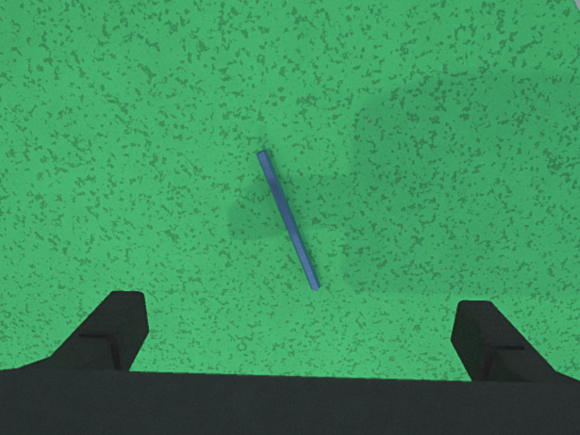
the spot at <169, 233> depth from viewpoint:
0.140 meters.
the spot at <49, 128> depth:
0.128 meters.
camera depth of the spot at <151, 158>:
0.131 meters.
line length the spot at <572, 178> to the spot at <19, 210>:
0.184 meters.
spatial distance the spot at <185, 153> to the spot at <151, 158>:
0.011 meters.
